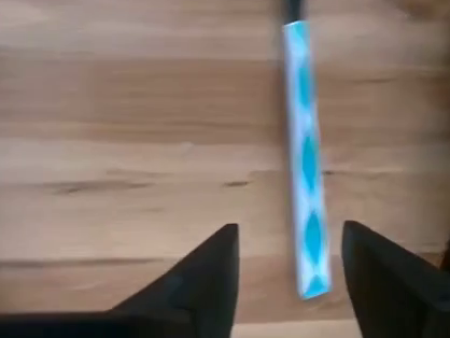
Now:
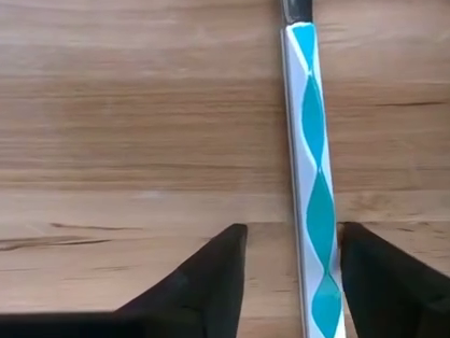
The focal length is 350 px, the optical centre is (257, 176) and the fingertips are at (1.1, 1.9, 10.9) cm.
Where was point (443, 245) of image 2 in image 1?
[397, 192]
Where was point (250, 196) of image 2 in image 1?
[255, 149]
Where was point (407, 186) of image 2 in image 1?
[367, 144]
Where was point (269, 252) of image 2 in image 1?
[269, 195]
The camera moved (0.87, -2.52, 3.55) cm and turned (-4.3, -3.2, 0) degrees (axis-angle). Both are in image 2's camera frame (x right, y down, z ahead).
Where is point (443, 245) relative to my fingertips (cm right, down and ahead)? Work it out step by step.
Match in image 1: (397, 192)
Lens distortion: small
Without the rotation = (397, 192) rotated by (4.3, 3.2, 0) degrees = (420, 166)
Shift in y = 166 - 245 = -79 px
Pixels from centre = 166 - 176 = -10 px
Depth = (focal length · move down - pixels from centre · move ahead) / shift = (350 · (-2.52) - (-10) · 3.55) / (-79) = (-882 - (-35.5)) / (-79) = -846.5 / (-79) = 10.7 cm
Right of the camera = (x - centre x) · depth / focal length = (443 - 257) · 10.7 / 350 = 5.7 cm
Down from the camera = (y - centre y) · depth / focal length = (245 - 176) · 10.7 / 350 = 2.1 cm
Offset = (right, down, depth) - fingertips = (5.7, 2.1, 10.7) - (1.1, 1.9, 10.9) = (4.6, 0.2, -0.2) cm
Is that point where the fingertips would close? maybe
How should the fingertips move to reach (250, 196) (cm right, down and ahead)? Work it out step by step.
Match in image 1: (255, 149)
Lens distortion: small
Without the rotation = (255, 149) rotated by (4.3, 3.2, 0) degrees = (275, 122)
Shift in y = 122 - 196 = -74 px
Pixels from centre = 122 - 176 = -54 px
Depth = (focal length · move down - pixels from centre · move ahead) / shift = (350 · (-2.52) - (-54) · 3.55) / (-74) = (-882 - (-191.7)) / (-74) = -690.3 / (-74) = 9.3 cm
Right of the camera = (x - centre x) · depth / focal length = (250 - 257) · 9.3 / 350 = -0.2 cm
Down from the camera = (y - centre y) · depth / focal length = (196 - 176) · 9.3 / 350 = 0.5 cm
Offset = (right, down, depth) - fingertips = (-0.2, 0.5, 9.3) - (1.1, 1.9, 10.9) = (-1.3, -1.4, -1.6) cm
Is that point where the fingertips would close? maybe
